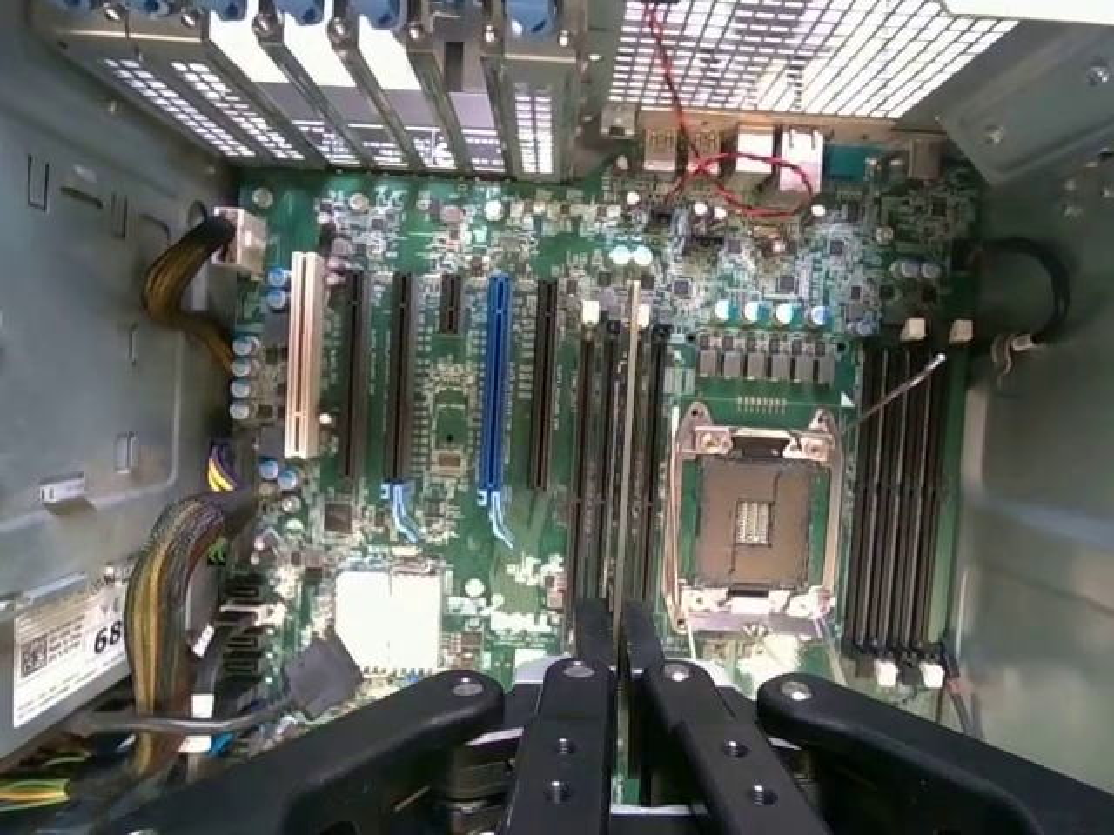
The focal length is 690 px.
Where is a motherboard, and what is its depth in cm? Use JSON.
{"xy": [524, 399], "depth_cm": 29.7}
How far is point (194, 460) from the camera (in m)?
0.280
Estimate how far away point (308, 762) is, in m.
0.081
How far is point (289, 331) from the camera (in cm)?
28.8
